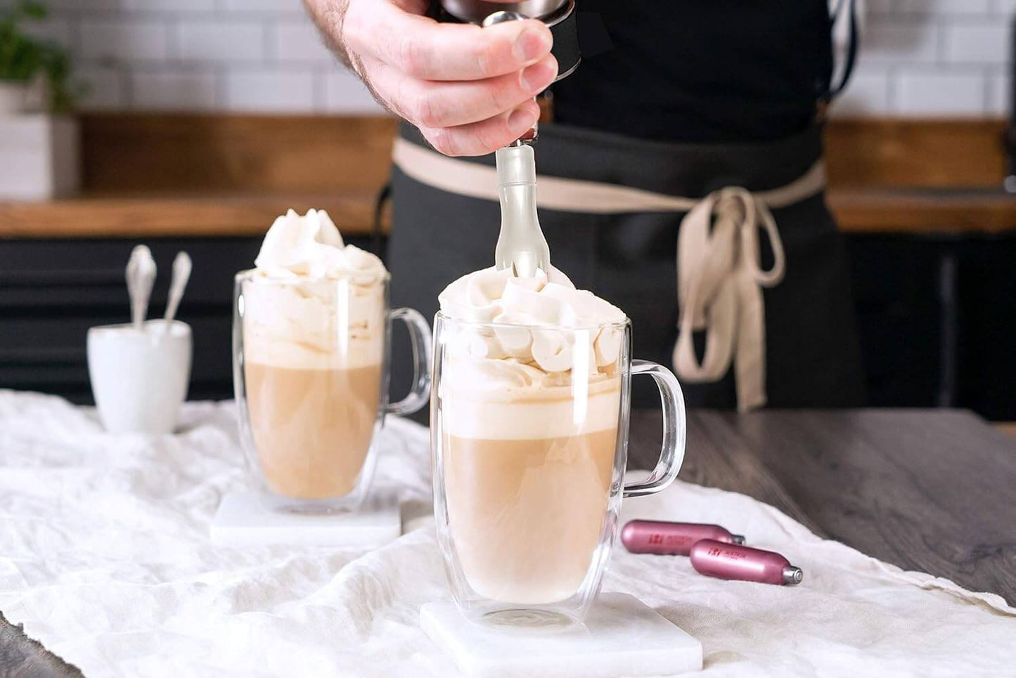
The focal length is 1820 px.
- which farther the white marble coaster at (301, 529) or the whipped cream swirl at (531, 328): the white marble coaster
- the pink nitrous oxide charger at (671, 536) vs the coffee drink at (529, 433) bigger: the coffee drink
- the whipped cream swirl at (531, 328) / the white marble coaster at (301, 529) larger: the white marble coaster
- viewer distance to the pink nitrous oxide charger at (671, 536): 1.00 m
